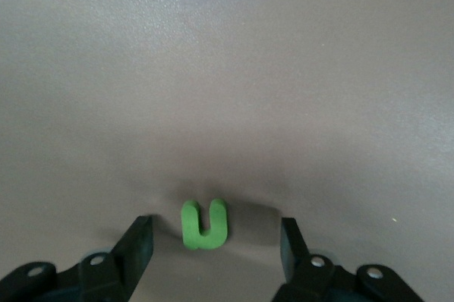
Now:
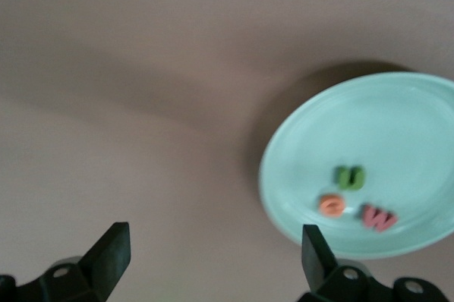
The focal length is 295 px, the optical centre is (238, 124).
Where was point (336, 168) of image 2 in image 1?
out of view
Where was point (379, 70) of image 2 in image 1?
out of view
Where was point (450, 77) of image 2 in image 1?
out of view
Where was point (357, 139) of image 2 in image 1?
out of view
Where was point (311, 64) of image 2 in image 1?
out of view
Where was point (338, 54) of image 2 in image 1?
out of view
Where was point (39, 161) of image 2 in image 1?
out of view
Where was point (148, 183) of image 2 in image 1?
out of view
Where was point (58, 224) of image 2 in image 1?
out of view
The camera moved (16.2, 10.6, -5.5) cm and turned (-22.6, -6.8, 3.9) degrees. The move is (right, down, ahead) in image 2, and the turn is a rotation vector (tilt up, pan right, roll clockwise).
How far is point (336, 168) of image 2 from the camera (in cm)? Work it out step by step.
Match in image 1: out of view, so can't triangulate
Depth by eye ≈ 27.5 cm
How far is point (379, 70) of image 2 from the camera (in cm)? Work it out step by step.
Match in image 1: out of view, so can't triangulate
Depth by eye ≈ 23.5 cm
